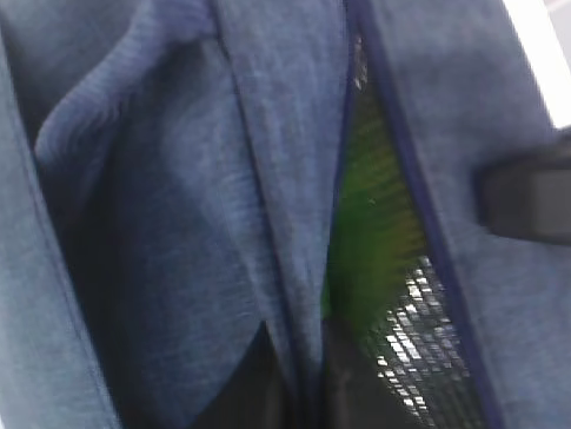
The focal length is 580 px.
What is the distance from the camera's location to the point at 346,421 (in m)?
0.081

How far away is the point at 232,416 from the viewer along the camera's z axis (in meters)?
0.082

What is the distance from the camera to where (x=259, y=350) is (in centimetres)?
10.2

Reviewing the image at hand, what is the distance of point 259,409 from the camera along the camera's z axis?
0.084m

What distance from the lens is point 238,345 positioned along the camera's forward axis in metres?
0.122

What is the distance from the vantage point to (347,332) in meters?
0.112
